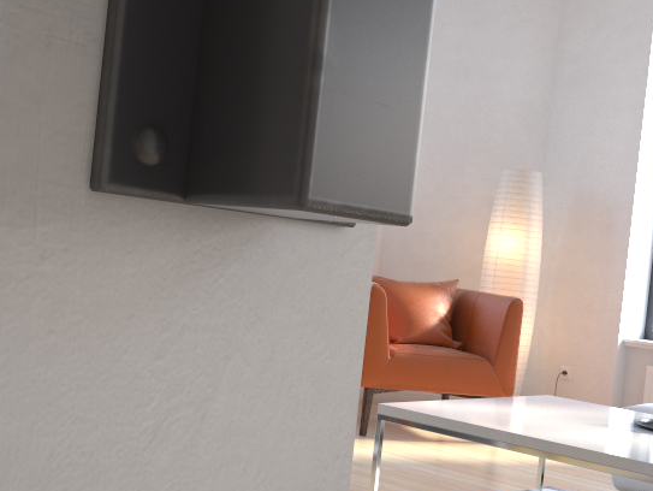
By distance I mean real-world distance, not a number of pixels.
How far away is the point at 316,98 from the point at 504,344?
548 centimetres

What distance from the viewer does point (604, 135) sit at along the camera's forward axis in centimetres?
665

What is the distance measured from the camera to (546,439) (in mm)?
3058

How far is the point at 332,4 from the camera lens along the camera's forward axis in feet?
1.01

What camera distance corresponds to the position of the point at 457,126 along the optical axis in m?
6.88

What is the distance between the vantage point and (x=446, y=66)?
6883mm

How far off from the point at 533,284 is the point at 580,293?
1.41 feet

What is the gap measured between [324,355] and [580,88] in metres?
6.66

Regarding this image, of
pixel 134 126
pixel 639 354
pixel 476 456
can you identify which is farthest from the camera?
pixel 639 354

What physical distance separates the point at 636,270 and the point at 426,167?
1.46 metres

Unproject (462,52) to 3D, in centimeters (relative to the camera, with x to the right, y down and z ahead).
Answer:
(87, -124, 689)

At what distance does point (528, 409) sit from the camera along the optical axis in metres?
3.72

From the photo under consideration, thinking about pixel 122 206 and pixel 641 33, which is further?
pixel 641 33

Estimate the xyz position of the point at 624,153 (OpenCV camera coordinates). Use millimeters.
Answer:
(1820, -560, 6545)

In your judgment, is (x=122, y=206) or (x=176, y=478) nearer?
(x=122, y=206)

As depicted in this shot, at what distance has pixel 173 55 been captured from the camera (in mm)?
332

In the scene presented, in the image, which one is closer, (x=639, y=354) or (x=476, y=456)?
(x=476, y=456)

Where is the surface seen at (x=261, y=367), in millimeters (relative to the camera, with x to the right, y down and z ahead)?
(-23, 43, 377)

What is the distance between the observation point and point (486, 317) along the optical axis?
5844 millimetres

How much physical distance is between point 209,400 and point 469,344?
18.6 ft

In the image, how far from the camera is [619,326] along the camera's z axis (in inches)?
255

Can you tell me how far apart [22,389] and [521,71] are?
6837 mm

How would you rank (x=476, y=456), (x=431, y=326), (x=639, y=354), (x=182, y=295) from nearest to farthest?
(x=182, y=295) < (x=476, y=456) < (x=431, y=326) < (x=639, y=354)
